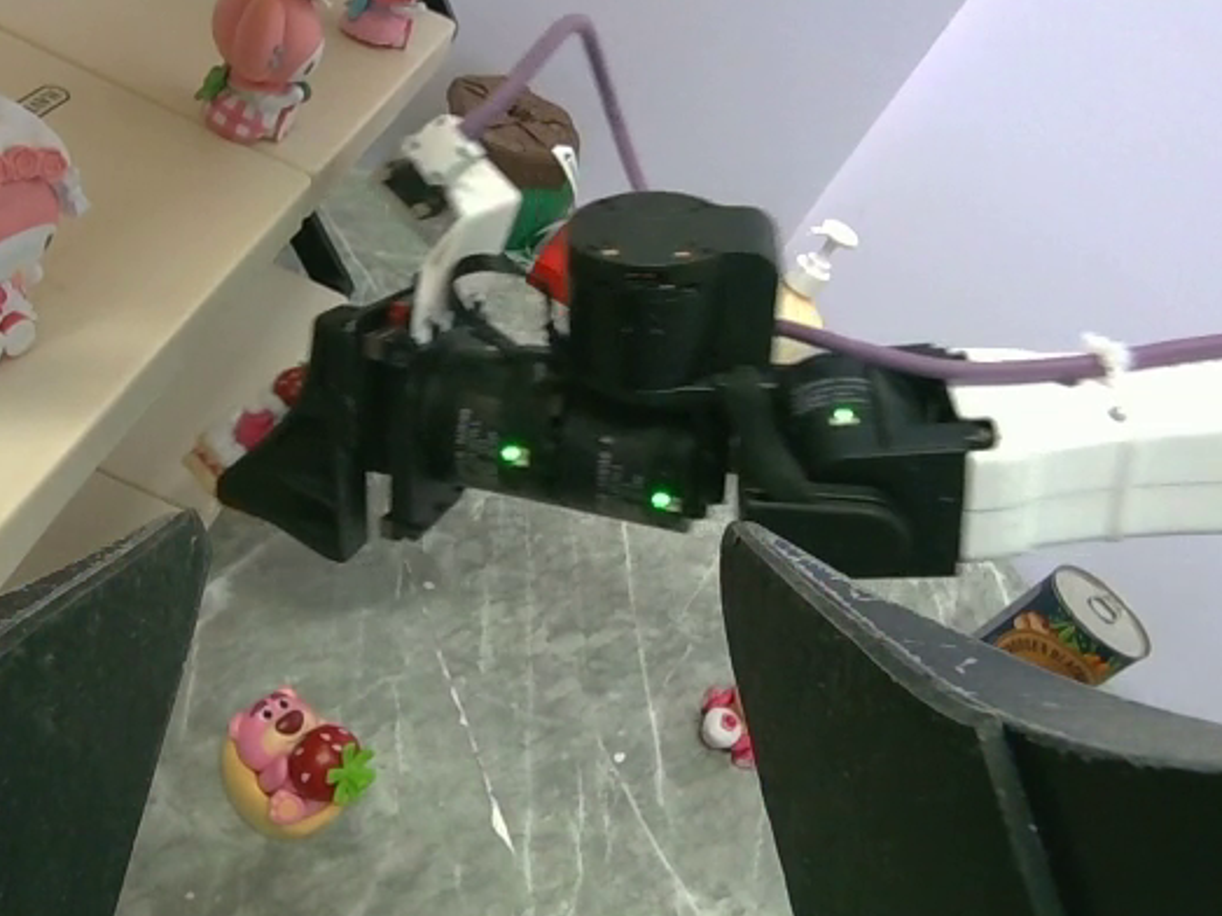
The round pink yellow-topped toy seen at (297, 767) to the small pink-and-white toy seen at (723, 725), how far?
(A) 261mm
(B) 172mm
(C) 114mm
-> A
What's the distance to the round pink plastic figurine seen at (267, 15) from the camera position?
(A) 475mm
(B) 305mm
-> B
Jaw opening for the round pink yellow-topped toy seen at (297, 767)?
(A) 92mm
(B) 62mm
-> B
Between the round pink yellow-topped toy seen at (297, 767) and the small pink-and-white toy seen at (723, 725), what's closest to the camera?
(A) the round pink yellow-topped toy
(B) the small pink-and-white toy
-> A
